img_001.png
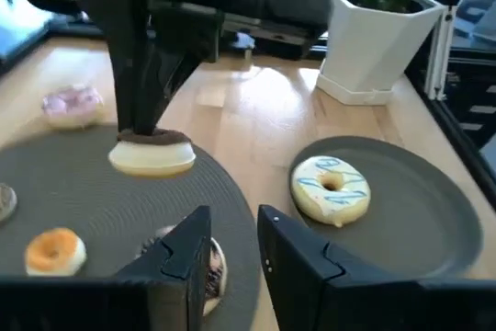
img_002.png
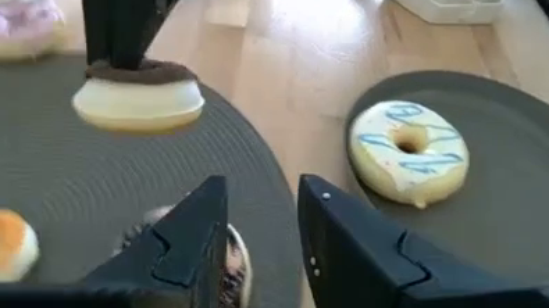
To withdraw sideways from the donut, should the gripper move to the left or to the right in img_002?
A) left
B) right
A)
